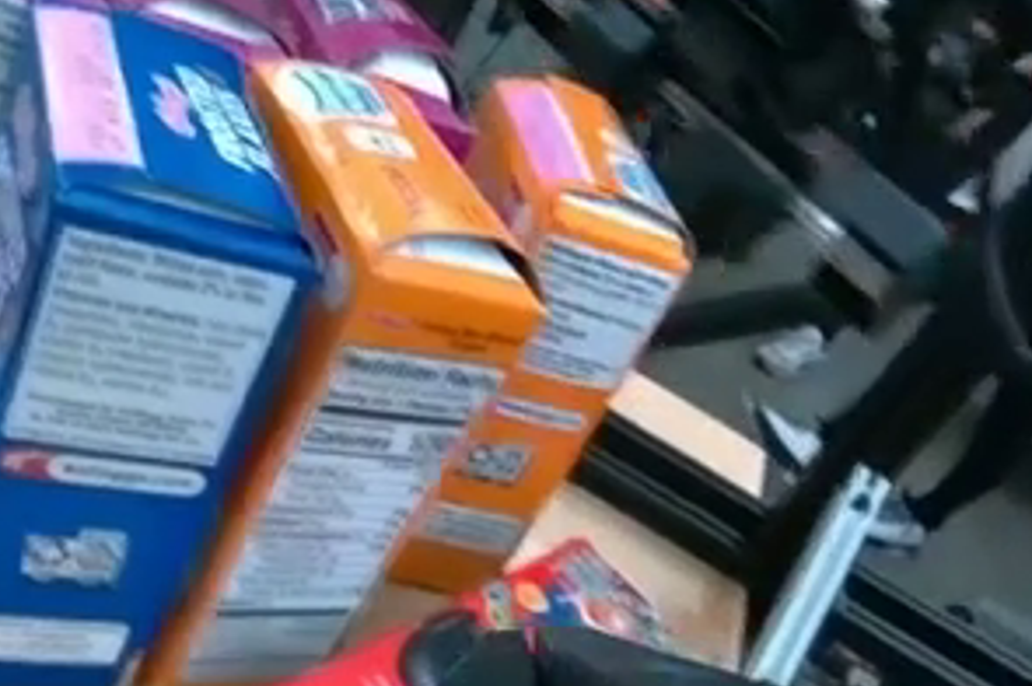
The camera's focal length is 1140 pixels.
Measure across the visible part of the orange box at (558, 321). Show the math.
Actual size ≈ 10.2 cm
Edges: (517, 547), (600, 100)
Size in the image = √((600 - 517)² + (547 - 100)²) = 455 px
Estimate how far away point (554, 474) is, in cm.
25.5
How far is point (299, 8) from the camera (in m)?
0.272
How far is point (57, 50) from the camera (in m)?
0.194
